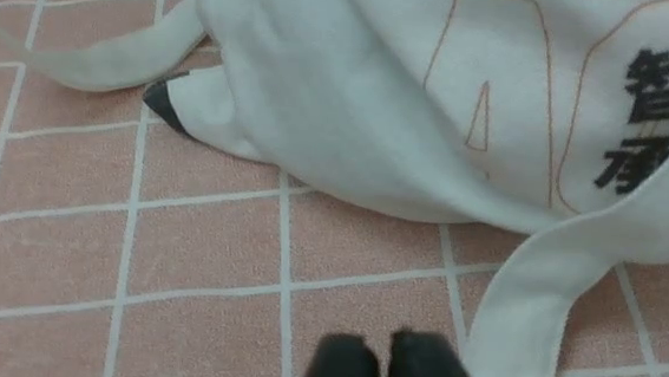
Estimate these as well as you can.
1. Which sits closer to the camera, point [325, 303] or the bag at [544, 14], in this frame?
the bag at [544, 14]
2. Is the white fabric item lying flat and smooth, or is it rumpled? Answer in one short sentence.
It is rumpled, with loose folds.
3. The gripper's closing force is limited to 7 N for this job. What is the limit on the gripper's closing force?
7 N
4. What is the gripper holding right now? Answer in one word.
Nothing
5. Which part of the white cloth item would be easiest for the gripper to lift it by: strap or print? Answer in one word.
Strap
